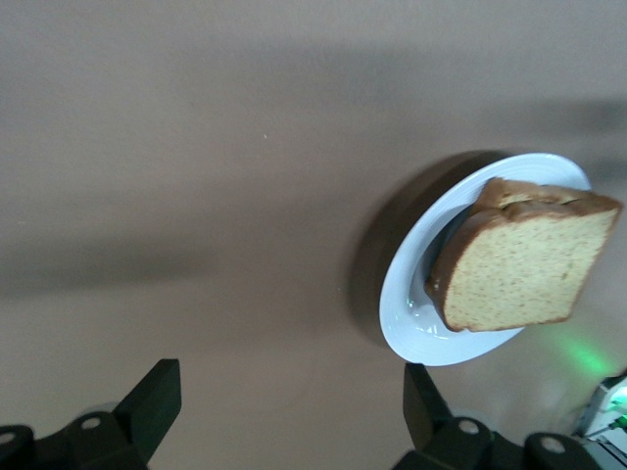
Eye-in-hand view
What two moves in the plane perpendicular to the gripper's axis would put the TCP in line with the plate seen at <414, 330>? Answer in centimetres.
10.1 right and 3.9 down

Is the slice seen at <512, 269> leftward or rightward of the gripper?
right

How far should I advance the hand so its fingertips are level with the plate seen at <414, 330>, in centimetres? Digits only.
18.6

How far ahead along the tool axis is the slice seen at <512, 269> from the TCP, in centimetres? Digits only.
13.0

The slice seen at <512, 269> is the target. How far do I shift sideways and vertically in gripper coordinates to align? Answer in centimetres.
16.1 right and 2.7 up

